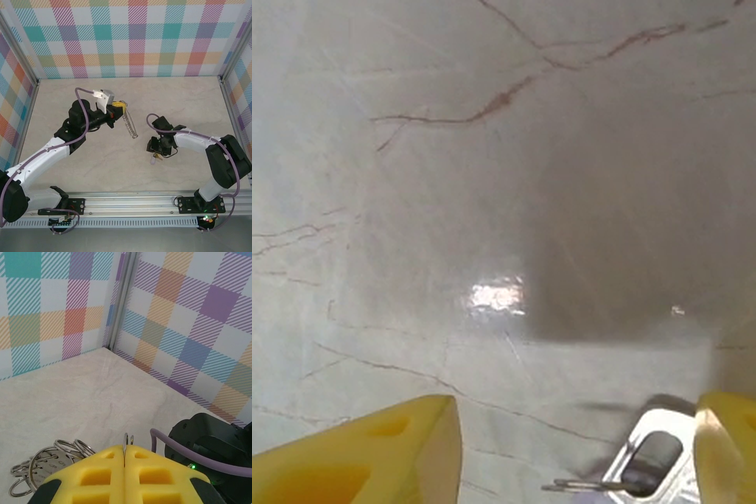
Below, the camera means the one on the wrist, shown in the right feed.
The end effector points straight at the key located at (x=657, y=492) after shifting 0.015 meters right and 0.022 meters down.
Along where the gripper points, the separation between its tips and the key located at (x=657, y=492) is 0.006 meters.
